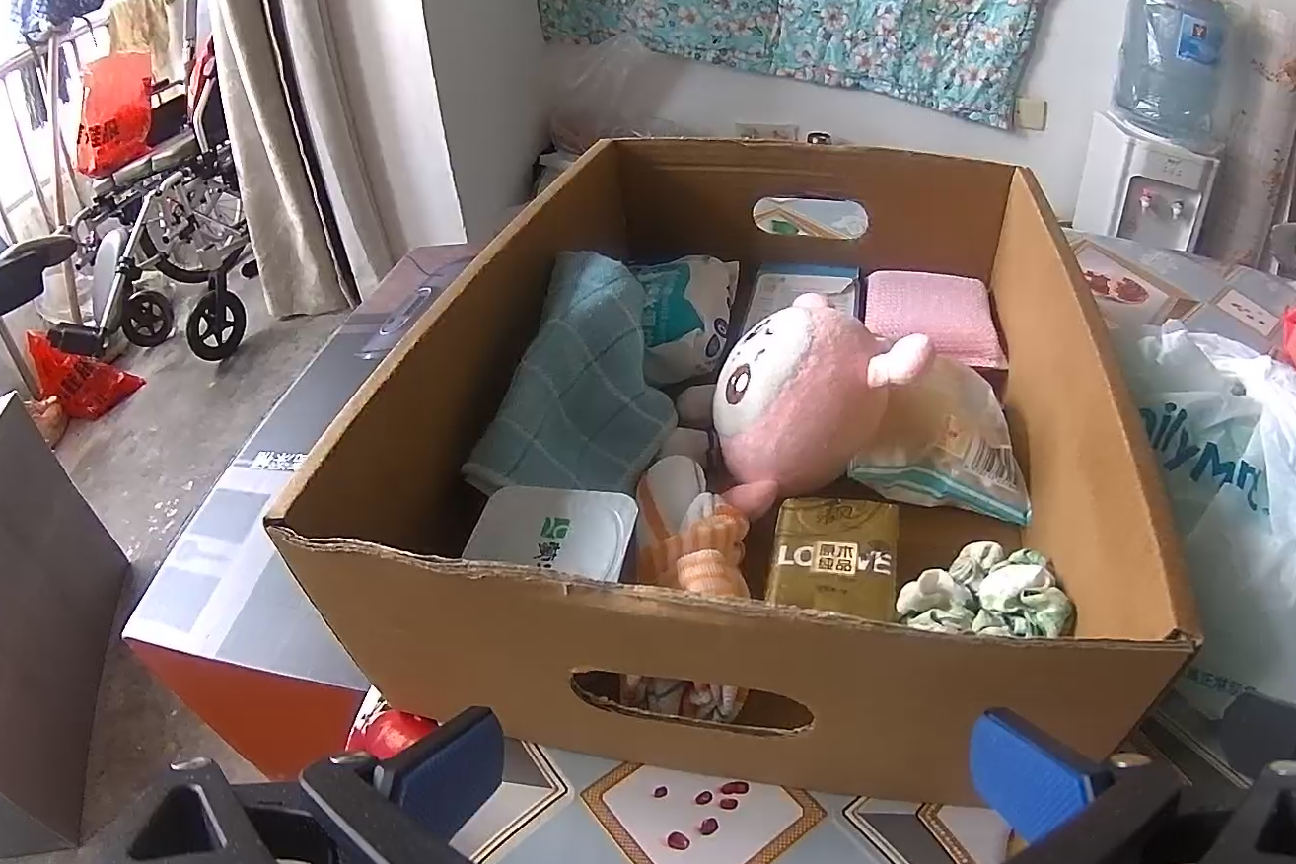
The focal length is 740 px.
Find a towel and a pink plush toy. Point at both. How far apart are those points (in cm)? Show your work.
Towel: pixel (580, 419), depth: about 34.7 cm
Pink plush toy: pixel (805, 384), depth: about 32.3 cm
Gap in the image plane: about 10.7 cm
Depth gap = 34.7 - 32.3 = 2.4 cm
Distance = sqrt(gap in the image plane^2 + depth gap^2) = sqrt(10.7^2 + 2.4^2) = 11.0 cm
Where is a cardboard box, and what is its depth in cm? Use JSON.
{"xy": [870, 708], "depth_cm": 21.4}
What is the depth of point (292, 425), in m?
0.520
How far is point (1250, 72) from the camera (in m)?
1.203
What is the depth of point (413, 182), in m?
1.362
